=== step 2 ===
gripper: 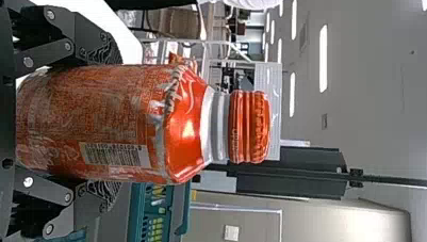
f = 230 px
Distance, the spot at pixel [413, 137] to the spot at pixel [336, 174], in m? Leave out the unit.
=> 1.22
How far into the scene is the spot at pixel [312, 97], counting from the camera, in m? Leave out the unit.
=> 4.81
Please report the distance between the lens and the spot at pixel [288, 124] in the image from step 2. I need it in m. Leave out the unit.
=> 6.39
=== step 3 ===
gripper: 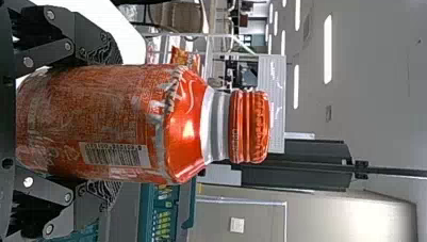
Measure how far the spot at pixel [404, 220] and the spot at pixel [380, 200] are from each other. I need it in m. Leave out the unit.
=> 0.22
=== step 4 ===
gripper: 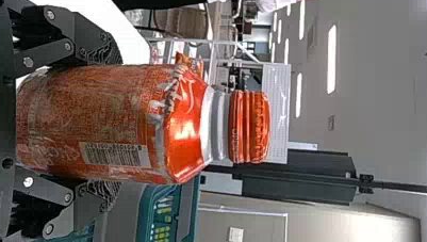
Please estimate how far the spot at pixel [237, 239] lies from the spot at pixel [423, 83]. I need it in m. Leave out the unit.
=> 2.23
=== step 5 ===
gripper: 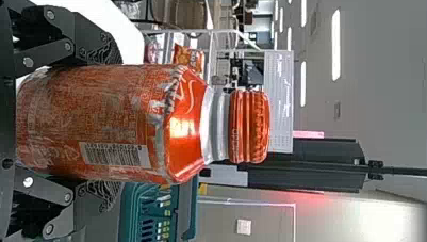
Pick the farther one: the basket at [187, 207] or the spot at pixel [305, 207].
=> spot at pixel [305, 207]
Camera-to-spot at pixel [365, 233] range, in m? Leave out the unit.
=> 2.00
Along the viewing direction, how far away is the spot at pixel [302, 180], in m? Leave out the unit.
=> 1.49
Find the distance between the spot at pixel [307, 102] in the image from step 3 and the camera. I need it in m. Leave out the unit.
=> 5.24
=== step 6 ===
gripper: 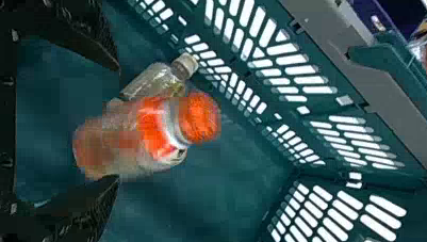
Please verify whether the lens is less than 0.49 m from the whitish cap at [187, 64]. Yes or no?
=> Yes
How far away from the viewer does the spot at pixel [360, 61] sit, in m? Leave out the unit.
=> 0.17
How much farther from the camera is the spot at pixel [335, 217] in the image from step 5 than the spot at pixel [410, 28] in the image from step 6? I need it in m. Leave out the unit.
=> 0.73
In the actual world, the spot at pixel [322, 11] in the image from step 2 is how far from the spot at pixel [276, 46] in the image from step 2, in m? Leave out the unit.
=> 3.32
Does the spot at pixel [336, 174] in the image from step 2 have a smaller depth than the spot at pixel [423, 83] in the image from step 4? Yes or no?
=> Yes
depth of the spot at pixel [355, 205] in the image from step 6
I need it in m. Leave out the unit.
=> 0.27
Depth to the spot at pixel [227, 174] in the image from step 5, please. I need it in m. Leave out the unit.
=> 2.23
